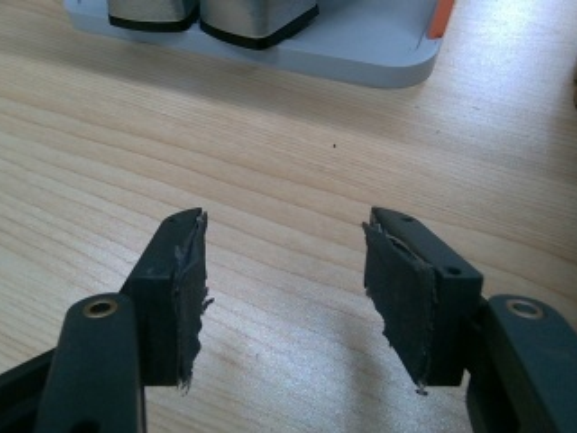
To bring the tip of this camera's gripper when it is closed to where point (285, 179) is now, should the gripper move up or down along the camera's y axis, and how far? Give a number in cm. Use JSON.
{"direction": "up", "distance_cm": 2.2}

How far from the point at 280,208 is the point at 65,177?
10.0 centimetres

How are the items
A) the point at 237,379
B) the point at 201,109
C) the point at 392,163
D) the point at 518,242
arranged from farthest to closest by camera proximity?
the point at 201,109 > the point at 392,163 > the point at 518,242 > the point at 237,379

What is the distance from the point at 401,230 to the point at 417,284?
0.015m

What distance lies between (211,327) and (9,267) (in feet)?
0.280

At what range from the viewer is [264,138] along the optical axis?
0.181 m

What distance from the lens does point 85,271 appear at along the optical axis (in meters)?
0.141

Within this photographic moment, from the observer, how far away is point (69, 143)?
183 mm

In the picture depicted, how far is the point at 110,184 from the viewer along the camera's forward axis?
0.546ft

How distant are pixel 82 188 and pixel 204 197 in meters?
0.056

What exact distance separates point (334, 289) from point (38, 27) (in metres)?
0.269

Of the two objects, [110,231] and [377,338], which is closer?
[377,338]

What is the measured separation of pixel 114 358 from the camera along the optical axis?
53 mm

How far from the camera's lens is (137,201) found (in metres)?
0.161

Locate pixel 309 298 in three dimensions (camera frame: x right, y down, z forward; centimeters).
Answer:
(0.7, 2.8, 13.4)

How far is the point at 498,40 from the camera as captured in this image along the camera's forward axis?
22.0 cm

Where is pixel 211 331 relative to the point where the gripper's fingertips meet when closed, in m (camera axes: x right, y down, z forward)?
(-0.024, 0.031, 0.015)

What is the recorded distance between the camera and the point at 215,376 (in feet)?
0.391

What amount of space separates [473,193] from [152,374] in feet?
0.447

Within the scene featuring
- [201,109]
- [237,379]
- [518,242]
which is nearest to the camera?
[237,379]

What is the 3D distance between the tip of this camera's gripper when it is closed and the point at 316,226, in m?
0.041

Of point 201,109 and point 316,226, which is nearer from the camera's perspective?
point 316,226

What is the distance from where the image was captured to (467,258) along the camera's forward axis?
0.142 m

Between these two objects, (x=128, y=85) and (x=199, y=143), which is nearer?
(x=199, y=143)

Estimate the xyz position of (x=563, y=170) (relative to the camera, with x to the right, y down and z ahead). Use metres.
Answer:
(0.109, -0.018, 0.165)

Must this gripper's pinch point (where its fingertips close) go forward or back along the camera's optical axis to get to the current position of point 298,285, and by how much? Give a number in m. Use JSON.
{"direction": "forward", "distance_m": 0.024}

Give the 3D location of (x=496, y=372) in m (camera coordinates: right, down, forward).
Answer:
(0.033, 0.025, 0.066)
